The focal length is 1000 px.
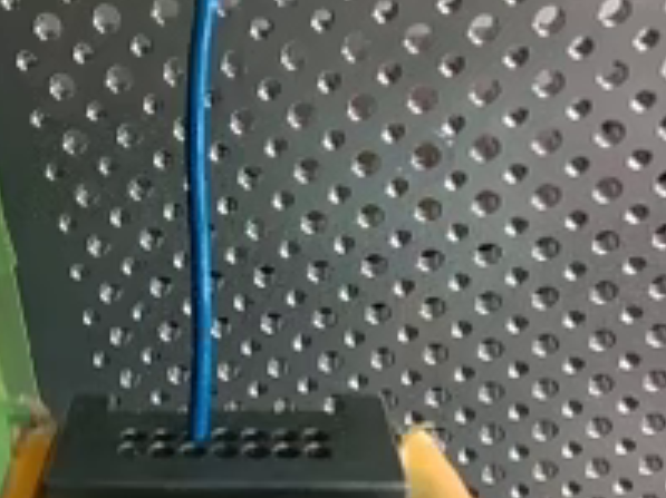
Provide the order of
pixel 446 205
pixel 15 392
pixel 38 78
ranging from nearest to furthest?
pixel 38 78 → pixel 446 205 → pixel 15 392

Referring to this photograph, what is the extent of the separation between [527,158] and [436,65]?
46 mm

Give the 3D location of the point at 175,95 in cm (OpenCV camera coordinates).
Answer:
(-5.3, -5.2, 34.4)

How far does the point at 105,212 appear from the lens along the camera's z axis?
36.2cm

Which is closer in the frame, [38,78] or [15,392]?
[38,78]

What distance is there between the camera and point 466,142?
0.354 m

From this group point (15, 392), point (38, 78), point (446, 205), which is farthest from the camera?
point (15, 392)

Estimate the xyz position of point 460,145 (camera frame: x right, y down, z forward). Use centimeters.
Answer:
(4.3, -3.5, 35.4)

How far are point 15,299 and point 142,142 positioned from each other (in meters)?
0.083

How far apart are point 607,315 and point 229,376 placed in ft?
0.471

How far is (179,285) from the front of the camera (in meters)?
0.376

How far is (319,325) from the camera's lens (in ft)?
1.268

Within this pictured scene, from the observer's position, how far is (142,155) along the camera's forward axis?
1.159 feet

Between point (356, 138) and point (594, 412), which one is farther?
point (594, 412)

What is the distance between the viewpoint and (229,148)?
1.156 ft

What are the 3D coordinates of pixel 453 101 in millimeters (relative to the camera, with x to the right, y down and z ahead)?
(39, -48, 348)

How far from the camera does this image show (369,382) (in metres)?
0.398

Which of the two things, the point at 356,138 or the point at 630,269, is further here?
the point at 630,269

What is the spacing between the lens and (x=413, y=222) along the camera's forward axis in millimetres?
367

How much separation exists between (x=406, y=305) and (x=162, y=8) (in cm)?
13.9

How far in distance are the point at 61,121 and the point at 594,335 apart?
0.212m

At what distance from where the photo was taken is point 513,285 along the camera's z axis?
1.244ft
